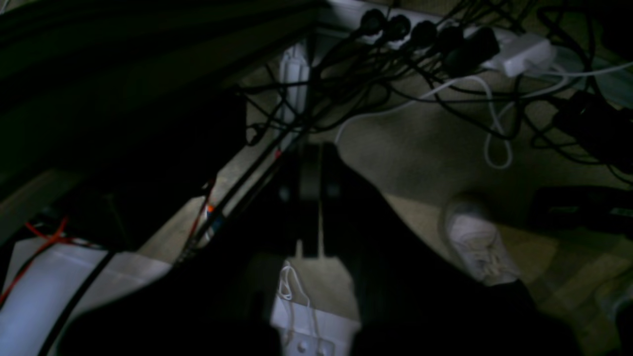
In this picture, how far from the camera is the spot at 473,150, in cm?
56.0 cm

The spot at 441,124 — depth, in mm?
546 mm

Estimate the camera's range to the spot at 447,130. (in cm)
55.0 cm

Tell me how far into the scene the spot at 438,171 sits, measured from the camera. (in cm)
59.5 cm

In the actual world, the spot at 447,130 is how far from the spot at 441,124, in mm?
18 mm

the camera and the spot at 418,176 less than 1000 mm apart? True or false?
true

